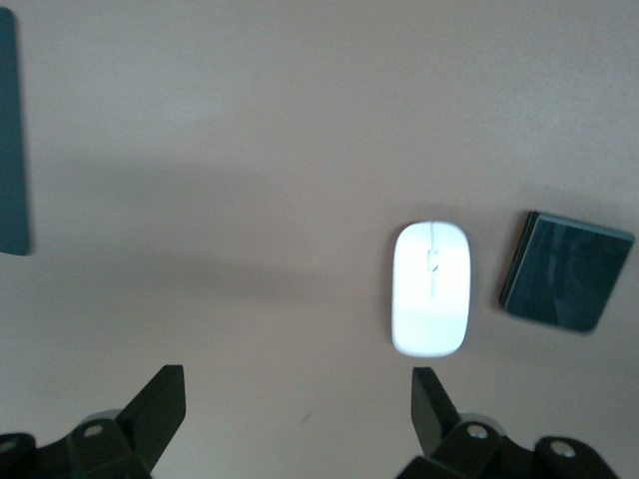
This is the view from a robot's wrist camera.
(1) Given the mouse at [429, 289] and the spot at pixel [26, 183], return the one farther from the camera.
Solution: The spot at pixel [26, 183]
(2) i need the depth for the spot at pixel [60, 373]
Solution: 38.2 cm
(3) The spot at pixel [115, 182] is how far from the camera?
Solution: 32.9 cm
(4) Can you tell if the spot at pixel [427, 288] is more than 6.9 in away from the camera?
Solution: Yes
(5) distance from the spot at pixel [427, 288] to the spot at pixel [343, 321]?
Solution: 8.1 cm
